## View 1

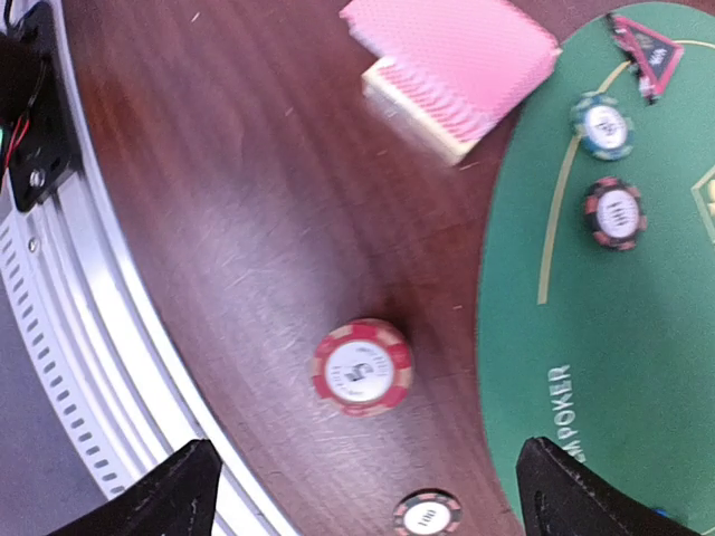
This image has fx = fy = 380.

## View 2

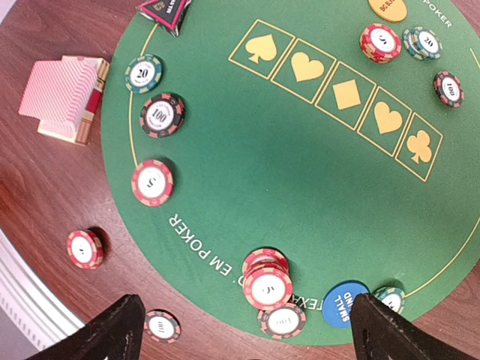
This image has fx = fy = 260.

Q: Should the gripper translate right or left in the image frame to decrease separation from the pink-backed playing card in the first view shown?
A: Right.
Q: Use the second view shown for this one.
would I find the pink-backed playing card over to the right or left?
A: Left.
